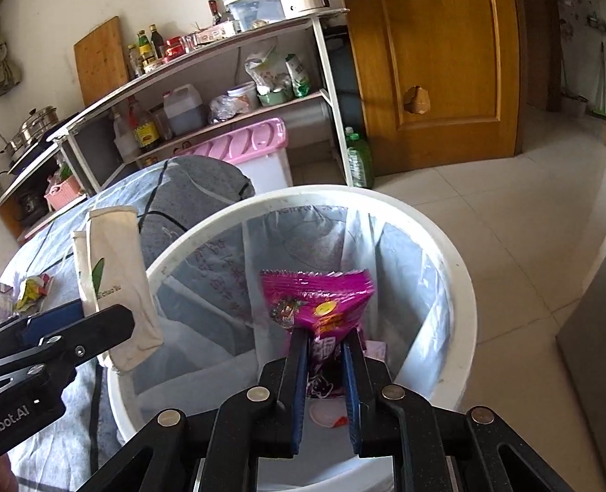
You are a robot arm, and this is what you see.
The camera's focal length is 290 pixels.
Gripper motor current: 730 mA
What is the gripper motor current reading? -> 730 mA
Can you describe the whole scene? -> A lined white bin sits in a tiled room, with a black gripper holding a magenta packet above it and part of a second gripper arm at the left with a cream-coloured packet. Behind the bin are a dark patterned cloth, shelves with bottles and containers, and a pink-lidded box. A brown wooden door stands in the background.
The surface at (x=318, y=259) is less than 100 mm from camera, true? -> nope
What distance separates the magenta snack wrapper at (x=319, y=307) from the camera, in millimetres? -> 112
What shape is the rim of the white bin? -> Round
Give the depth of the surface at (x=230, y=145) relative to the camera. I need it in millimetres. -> 1051
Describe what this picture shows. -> A black gripper holds a shiny magenta wrapper over a white bin with a plastic liner.
